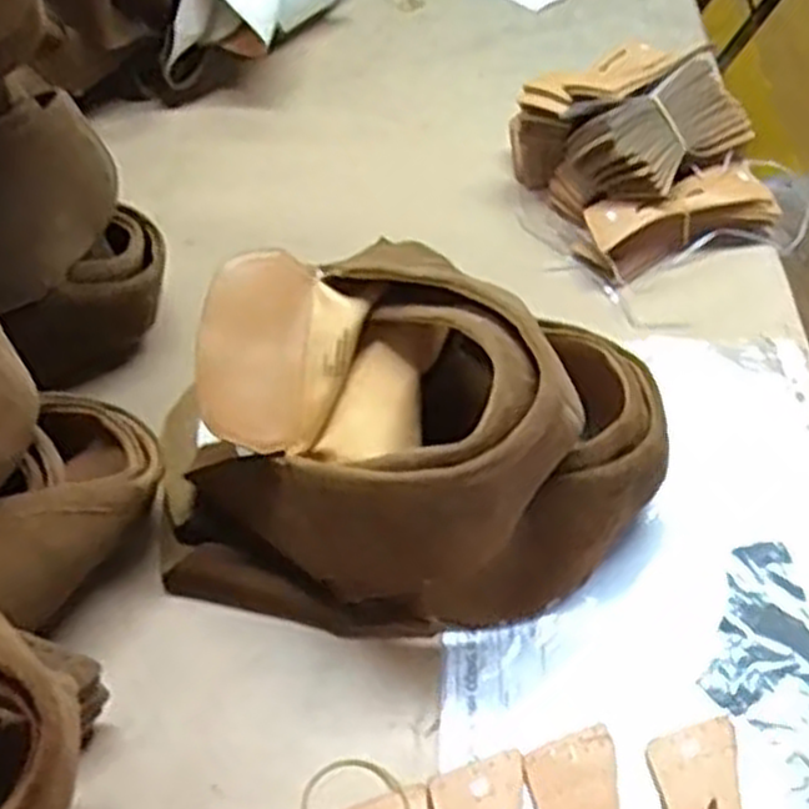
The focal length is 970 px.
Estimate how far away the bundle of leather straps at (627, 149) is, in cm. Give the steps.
Edge pixels: (522, 187), (739, 103)
Real span ≈ 16.6 cm
Span in pixels = √((739 - 522)² + (187 - 103)²) = 233 px
Depth = focal length · real span / span in pixels = 970 · 16.6 / 233 = 69.1 cm
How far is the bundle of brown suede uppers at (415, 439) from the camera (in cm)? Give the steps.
Edge pixels: (162, 439), (667, 439)
Real span ≈ 25.7 cm
Span in pixels = 667 - 162 = 505 px
Depth = focal length · real span / span in pixels = 970 · 25.7 / 505 = 49.4 cm
